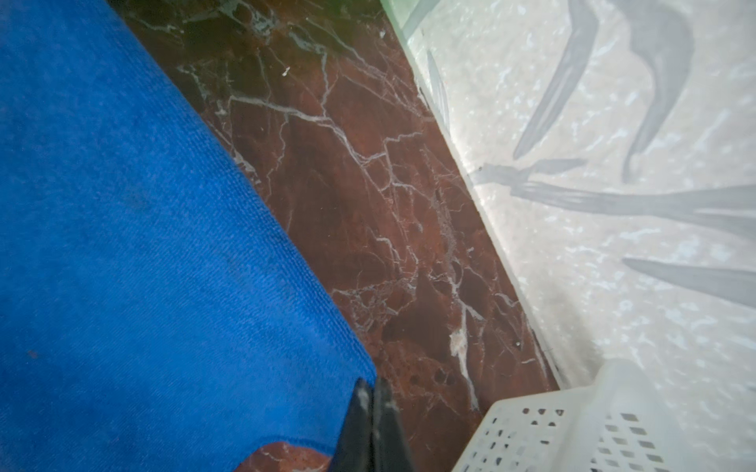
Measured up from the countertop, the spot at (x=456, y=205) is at 0 in.
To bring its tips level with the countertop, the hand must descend 4 in.
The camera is 8 in above the countertop.
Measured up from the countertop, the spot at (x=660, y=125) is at 6 in.
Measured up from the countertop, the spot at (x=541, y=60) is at 4 in.
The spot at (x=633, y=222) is 4 in above the countertop.
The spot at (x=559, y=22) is 5 in above the countertop.
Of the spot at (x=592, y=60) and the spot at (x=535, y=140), the spot at (x=592, y=60) is higher.
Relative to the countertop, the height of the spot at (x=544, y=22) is 4 in.
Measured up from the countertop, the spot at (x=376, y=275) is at 0 in.
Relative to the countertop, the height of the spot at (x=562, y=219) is 2 in.
